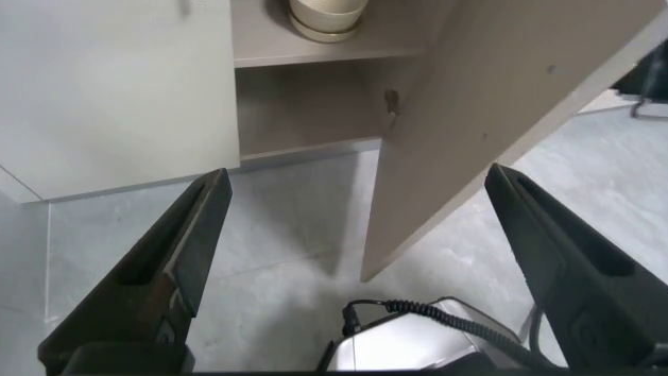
**Tell me how far into the scene point <300, 101> sits, measured from the camera. Give it in centimetres. Digits only.**
88.5

**Is point <139, 63> nearer to the camera than point <630, 138>, or the other way round?**
point <139, 63>

**Relative to point <58, 214>, how far back does point <626, 117> sit? Give it in centimetres. Digits only.**
67.8

**Which object lies further away from the lens, point <628, 215> or point <621, 109>?**
point <621, 109>

**Can you estimate how far point <139, 63> is from point <300, 101>? Give it in centimetres. Digits only.**
44.9

**How far is point <626, 117> located from point <630, 138>? Give it in centimetres. Digits only.**
12.3

